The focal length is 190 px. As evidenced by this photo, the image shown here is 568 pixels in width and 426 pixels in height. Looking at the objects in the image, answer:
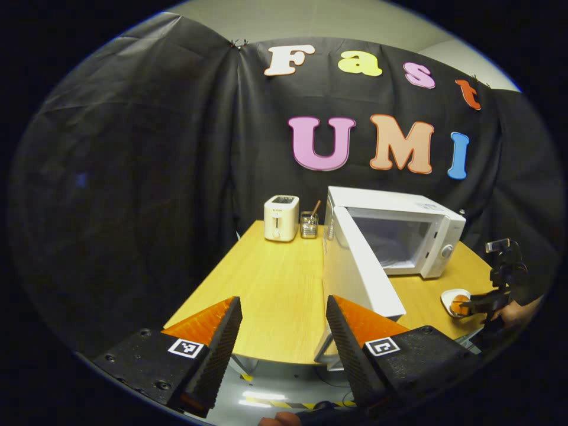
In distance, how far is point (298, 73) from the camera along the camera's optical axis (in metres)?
0.702

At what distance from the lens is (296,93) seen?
74.4 cm

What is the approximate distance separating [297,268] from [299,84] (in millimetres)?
925

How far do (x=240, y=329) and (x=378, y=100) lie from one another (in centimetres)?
109.1

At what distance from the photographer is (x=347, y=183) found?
0.835 metres

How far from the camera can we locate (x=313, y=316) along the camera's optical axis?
36.0 cm

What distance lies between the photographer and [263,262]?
1.876 ft

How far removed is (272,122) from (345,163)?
1.353 ft

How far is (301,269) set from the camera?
546 mm

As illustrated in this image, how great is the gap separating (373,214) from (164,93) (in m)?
0.776

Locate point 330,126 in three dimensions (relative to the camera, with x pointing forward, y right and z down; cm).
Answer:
(76.9, 21.3, -45.4)

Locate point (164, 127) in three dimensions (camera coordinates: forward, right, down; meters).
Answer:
(0.477, -0.395, -0.326)

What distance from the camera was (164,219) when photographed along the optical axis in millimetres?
543

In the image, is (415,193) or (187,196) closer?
(187,196)

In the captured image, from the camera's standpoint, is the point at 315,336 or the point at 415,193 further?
the point at 415,193

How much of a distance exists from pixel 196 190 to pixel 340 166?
63.4 cm

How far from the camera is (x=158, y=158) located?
0.488 meters

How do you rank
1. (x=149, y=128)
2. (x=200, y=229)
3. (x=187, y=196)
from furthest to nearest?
(x=200, y=229), (x=187, y=196), (x=149, y=128)

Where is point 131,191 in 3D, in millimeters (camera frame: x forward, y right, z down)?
(411, -437, -74)

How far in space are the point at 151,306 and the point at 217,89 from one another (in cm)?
105.6

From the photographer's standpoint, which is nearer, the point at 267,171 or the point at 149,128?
the point at 149,128

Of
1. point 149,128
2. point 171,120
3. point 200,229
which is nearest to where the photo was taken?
point 149,128

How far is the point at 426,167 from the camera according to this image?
2.324 feet
